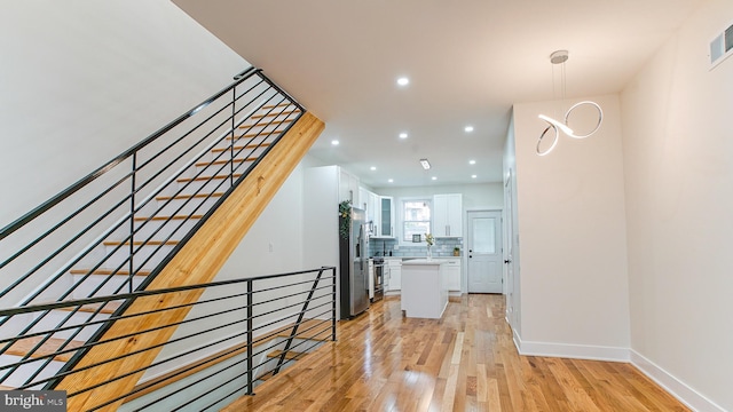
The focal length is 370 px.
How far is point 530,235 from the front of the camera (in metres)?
4.15

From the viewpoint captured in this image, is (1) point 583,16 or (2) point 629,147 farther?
(2) point 629,147

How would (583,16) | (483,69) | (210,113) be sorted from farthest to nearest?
1. (210,113)
2. (483,69)
3. (583,16)

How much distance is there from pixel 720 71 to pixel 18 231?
496cm

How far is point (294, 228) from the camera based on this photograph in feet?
20.6

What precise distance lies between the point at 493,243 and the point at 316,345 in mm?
6168

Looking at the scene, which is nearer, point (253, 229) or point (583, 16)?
point (583, 16)

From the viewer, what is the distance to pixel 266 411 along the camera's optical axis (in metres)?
2.71

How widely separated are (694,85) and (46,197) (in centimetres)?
493

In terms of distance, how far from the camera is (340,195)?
6.42 metres

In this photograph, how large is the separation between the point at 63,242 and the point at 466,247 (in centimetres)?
823

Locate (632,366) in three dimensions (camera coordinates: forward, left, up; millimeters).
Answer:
(3654, -2651, -1602)

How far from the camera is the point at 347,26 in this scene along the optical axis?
2.78 metres

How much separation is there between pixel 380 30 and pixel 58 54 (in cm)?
261

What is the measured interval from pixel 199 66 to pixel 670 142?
480 centimetres

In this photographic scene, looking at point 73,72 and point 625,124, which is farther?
point 625,124

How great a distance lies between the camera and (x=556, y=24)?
2.73 metres

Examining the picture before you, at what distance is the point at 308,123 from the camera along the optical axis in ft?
14.8

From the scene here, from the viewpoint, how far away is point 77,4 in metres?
3.14

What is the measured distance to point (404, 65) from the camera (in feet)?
11.1

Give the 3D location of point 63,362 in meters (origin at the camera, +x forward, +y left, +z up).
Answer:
(2.17, 1.79, -0.92)

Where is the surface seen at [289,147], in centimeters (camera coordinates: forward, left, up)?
(395, 83, 63)

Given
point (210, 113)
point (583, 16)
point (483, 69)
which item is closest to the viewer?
point (583, 16)
